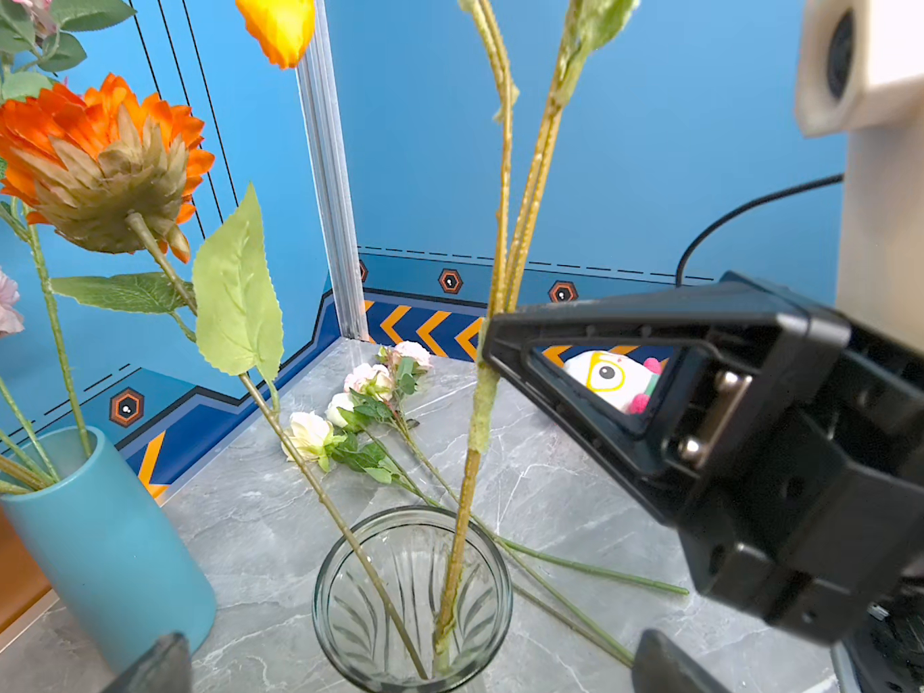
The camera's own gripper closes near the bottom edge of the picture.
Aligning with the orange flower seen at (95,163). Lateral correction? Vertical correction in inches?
5.3 to the left, 3.3 up
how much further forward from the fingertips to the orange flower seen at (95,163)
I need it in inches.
6.3
